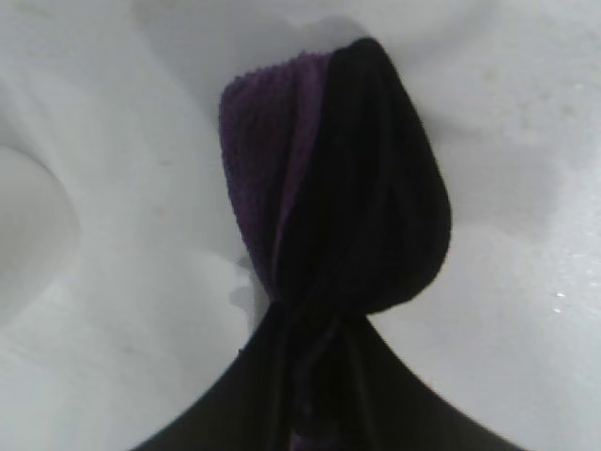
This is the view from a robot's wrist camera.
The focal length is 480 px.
Camera-to-surface at x=82, y=303 range? Use a full sentence.
Seen from the camera, the surface at x=82, y=303 lies at a depth of 7.4 inches.
what's the real distance the surface at x=82, y=303 to the surface at x=563, y=160
Use a full sentence.
The vector from the surface at x=82, y=303 to the surface at x=563, y=160 has a length of 6.8 inches.
Depth reading at the surface at x=80, y=62? Use a full sentence.
The surface at x=80, y=62 lies at roughly 5.9 inches from the camera.
The surface at x=68, y=332 vs the surface at x=62, y=90, which is nearer the lens? Use a full sentence.
Of the surface at x=62, y=90 and the surface at x=68, y=332, the one nearer the lens is the surface at x=62, y=90.
Is the surface at x=384, y=139 further away from the camera than the surface at x=540, y=143?
no
What is the distance between the camera and the surface at x=563, y=160? Use a full sentence.
The depth of the surface at x=563, y=160 is 5.2 inches.
